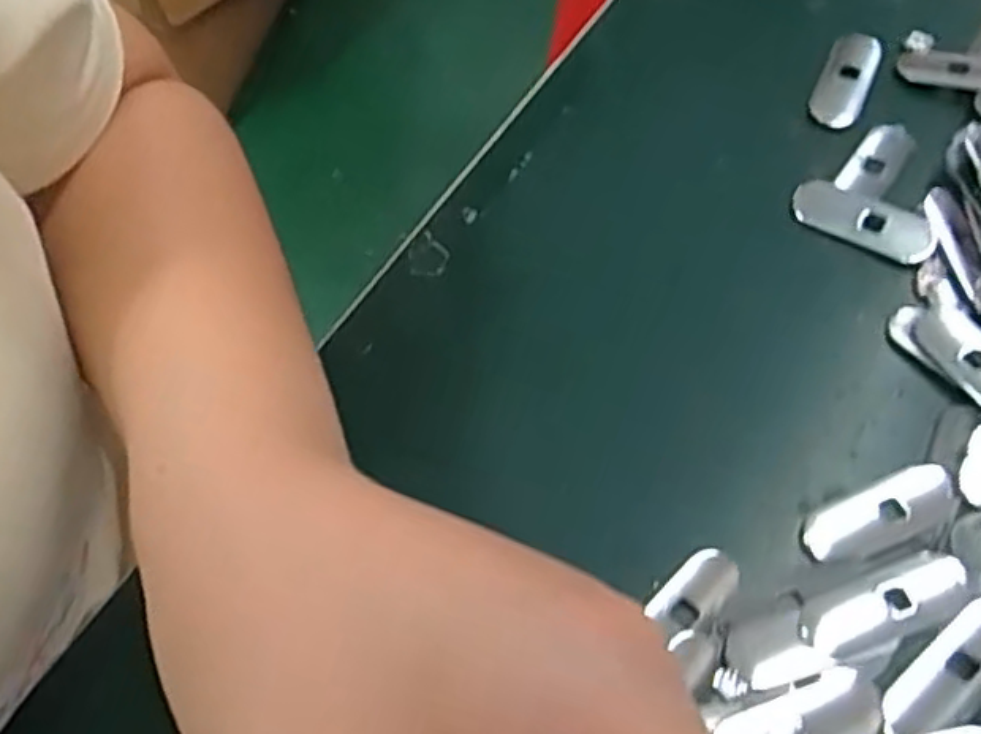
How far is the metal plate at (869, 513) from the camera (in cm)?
28.9
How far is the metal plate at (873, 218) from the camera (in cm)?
33.8
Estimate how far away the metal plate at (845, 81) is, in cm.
37.6
